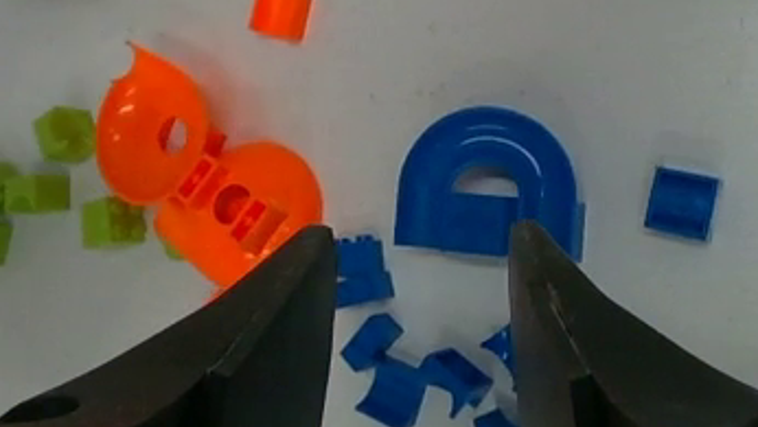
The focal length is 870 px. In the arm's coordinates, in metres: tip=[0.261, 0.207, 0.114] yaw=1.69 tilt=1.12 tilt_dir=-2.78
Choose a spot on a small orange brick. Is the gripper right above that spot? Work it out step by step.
Small orange brick: pixel (281, 9)
Spot straight below the gripper: (589, 259)
Offset right in the image: about -0.096 m
Offset up in the image: about 0.081 m
Image right, in the arm's axes = (cos(yaw), sin(yaw)) = (cos(1.69), sin(1.69)) = (-0.119, 0.993)
Image up, in the arm's axes = (-sin(yaw), cos(yaw)) = (-0.993, -0.119)
Move = offset right * image right + offset up * image up = -0.096 * (-0.119, 0.993) + 0.081 * (-0.993, -0.119) = (-0.069, -0.105) m
Goal = tip + move = (0.261, 0.207) + (-0.069, -0.105) = (0.192, 0.102) m
Distance to move = sqrt((-0.069)^2 + (-0.105)^2) = 0.126 m
Lined up (within 0.02 m)? 0.126 >= 0.02, so no
